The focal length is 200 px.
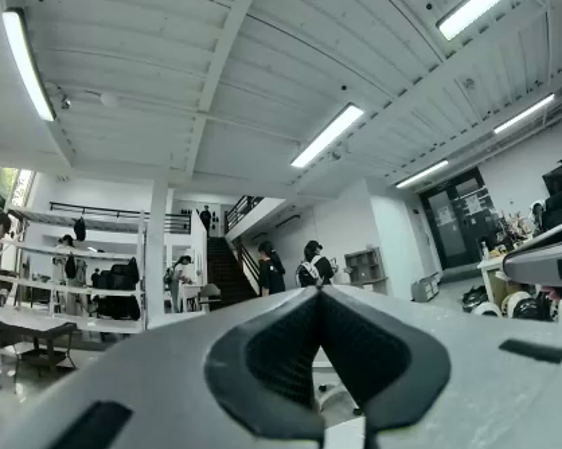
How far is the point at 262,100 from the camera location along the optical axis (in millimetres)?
2002

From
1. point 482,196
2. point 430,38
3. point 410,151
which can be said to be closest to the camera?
point 430,38

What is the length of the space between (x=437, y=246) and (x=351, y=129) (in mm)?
4615

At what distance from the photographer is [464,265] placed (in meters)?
4.210

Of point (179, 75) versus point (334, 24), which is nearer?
point (334, 24)

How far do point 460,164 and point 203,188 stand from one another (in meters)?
5.974

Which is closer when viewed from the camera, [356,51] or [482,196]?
[356,51]

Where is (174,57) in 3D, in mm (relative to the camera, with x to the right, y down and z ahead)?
(-1033, -1431, 1386)

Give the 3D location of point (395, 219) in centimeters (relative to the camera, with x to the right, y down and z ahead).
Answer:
(261.8, -4.2, 422.2)

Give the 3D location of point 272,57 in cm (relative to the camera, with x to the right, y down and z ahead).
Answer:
(-13.5, -150.8, 148.7)

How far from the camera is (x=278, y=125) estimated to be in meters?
2.426

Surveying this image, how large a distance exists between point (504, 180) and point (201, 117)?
6.382 m

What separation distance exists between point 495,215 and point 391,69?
3093mm

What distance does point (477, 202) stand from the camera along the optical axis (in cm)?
380.9

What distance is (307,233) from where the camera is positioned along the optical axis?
569.6 centimetres

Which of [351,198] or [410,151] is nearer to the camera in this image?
[410,151]

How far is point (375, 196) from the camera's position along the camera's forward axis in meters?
4.086

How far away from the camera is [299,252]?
19.773ft

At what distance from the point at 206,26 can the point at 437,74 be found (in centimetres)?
245.6

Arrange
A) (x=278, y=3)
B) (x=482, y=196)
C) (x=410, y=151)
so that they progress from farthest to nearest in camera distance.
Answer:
(x=482, y=196), (x=410, y=151), (x=278, y=3)

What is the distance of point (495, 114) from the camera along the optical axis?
6.755ft

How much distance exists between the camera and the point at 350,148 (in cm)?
280.4

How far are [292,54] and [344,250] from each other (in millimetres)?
4068
